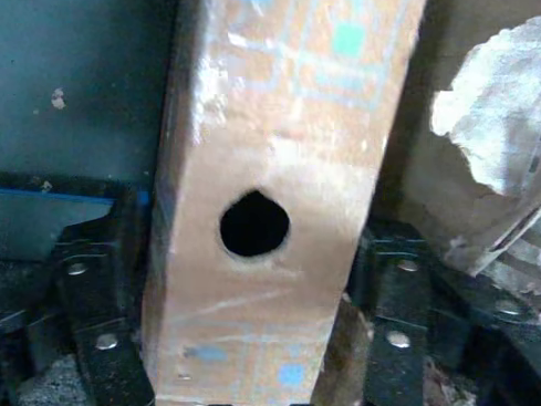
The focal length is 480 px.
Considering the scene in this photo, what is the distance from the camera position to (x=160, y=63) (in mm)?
265

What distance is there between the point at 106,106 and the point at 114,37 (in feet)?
0.13

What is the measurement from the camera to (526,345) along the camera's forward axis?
101 mm

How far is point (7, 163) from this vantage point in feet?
0.84

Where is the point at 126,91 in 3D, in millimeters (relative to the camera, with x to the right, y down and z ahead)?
(-82, -64, 265)

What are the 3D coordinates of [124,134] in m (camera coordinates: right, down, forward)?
(-0.086, -0.040, 0.273)

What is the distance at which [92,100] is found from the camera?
0.26 metres

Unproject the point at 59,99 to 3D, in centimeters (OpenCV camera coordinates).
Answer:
(-11.8, -5.8, 25.4)

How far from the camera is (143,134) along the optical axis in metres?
0.28

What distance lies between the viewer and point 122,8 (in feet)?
0.82

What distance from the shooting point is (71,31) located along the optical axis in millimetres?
245

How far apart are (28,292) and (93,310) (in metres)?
0.02

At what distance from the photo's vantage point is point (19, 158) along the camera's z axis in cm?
25.8

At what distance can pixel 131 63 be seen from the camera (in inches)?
10.25
